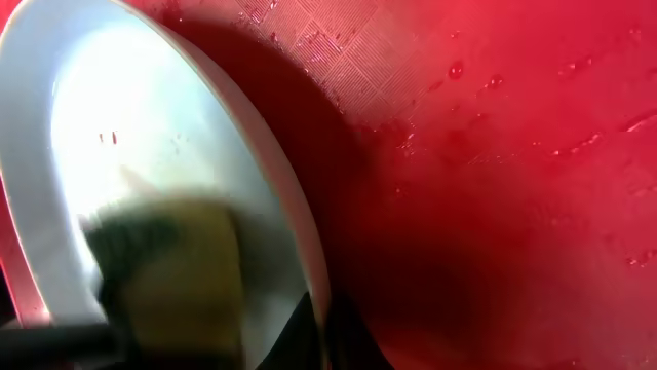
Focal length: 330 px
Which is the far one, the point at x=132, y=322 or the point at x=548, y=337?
point at x=132, y=322

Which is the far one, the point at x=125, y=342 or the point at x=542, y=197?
point at x=125, y=342

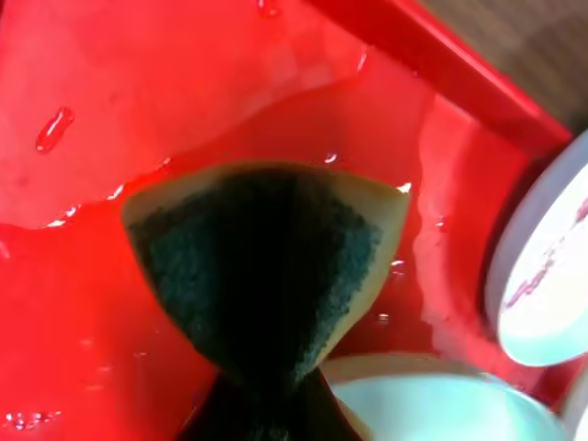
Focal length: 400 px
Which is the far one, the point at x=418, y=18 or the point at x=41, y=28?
point at x=418, y=18

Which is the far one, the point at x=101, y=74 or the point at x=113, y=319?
point at x=113, y=319

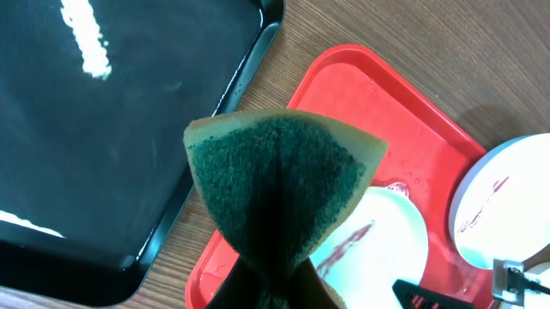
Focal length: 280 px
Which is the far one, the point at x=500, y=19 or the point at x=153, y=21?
point at x=500, y=19

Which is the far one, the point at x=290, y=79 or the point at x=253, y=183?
point at x=290, y=79

